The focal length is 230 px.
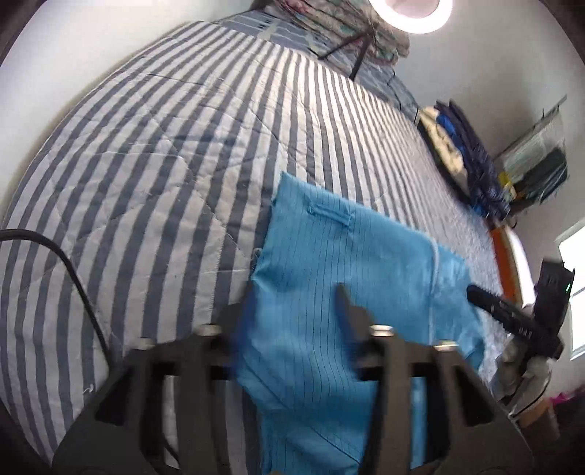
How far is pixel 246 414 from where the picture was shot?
10.4 cm

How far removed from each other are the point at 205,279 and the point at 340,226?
0.364 ft

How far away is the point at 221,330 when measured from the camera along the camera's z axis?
72 mm

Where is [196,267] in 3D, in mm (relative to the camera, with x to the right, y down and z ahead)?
(-62, 23, 133)

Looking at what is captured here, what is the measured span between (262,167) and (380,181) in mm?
170

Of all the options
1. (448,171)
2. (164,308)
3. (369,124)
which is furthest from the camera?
(448,171)

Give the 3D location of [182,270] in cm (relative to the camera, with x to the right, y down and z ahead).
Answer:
(-7.0, 2.5, 12.7)

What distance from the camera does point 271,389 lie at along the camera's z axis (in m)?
0.110

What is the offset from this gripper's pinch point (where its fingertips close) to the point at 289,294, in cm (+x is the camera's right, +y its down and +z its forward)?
(-0.3, 0.6, 1.3)

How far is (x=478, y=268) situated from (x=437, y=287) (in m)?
0.302

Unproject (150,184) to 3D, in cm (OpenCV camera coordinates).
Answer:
(-10.4, -3.4, 13.7)

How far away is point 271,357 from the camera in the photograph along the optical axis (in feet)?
0.387

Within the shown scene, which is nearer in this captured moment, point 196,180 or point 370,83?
point 196,180

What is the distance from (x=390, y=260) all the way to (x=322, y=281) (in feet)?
0.247

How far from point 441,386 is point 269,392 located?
10.0 cm

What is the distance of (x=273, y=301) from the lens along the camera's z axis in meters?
0.138

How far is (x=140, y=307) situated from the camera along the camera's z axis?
105 mm

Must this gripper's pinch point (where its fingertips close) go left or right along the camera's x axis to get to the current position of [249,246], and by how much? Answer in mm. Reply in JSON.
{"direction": "left", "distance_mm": 31}

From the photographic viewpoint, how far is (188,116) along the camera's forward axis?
0.586 feet

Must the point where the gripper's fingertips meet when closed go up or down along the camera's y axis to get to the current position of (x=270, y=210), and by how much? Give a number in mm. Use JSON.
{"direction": "up", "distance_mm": 52}

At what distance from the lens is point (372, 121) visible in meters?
0.382

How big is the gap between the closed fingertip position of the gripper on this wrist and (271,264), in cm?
2.7

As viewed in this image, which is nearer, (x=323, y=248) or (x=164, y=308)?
(x=164, y=308)

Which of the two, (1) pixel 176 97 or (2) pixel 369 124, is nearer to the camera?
(1) pixel 176 97

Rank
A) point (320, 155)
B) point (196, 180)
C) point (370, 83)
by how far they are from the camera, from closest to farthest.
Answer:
point (196, 180)
point (320, 155)
point (370, 83)

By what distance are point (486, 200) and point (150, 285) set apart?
0.697 meters

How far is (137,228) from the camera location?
0.400 feet
